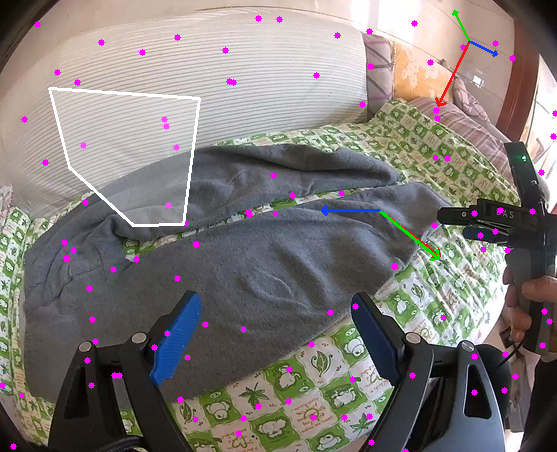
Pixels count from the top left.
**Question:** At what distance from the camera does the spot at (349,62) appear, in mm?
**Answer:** approximately 453 mm

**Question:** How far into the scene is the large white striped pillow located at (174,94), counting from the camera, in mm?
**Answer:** approximately 340 mm

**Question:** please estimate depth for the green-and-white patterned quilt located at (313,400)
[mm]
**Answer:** approximately 155 mm

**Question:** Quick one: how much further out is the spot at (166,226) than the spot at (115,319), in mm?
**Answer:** approximately 84 mm

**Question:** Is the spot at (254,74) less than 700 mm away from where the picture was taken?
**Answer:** yep

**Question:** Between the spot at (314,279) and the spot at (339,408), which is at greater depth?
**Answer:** the spot at (314,279)

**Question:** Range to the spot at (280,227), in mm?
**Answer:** approximately 282 mm

